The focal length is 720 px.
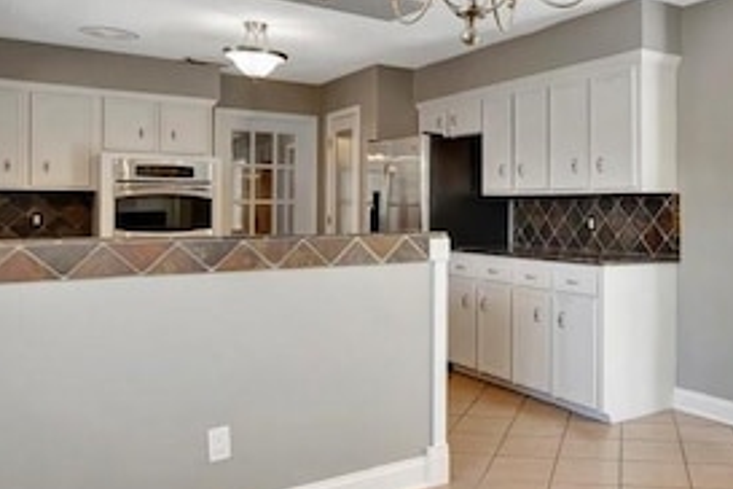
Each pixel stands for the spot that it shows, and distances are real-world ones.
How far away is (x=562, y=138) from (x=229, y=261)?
2471 millimetres

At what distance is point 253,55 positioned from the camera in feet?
16.2

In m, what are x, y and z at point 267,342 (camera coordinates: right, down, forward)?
(-0.33, 0.36, 2.92)

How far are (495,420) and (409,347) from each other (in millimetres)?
1229

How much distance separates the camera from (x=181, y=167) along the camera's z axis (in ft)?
20.6

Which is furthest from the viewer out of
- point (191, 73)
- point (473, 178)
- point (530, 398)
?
point (191, 73)

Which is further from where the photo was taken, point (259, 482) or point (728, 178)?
point (728, 178)

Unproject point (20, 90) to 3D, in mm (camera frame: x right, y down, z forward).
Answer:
(-2373, -1146, 5972)

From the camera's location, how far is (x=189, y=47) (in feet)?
19.2

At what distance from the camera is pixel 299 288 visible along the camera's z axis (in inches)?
117

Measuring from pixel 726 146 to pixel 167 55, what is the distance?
4423 millimetres

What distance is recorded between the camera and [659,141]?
12.9 ft

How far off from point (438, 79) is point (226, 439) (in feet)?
12.5

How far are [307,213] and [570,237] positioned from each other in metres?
3.13

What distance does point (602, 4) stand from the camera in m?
3.97

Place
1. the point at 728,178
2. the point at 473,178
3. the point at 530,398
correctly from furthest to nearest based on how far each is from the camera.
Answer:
1. the point at 473,178
2. the point at 530,398
3. the point at 728,178

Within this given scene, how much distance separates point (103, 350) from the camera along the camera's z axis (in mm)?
2701

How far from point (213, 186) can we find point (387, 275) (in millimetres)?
3614

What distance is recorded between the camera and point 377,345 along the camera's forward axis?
10.2ft

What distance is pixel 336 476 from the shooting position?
3063mm

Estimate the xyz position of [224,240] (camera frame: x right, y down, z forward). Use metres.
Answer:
(-0.48, -0.02, 2.86)

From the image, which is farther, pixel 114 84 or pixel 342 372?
pixel 114 84
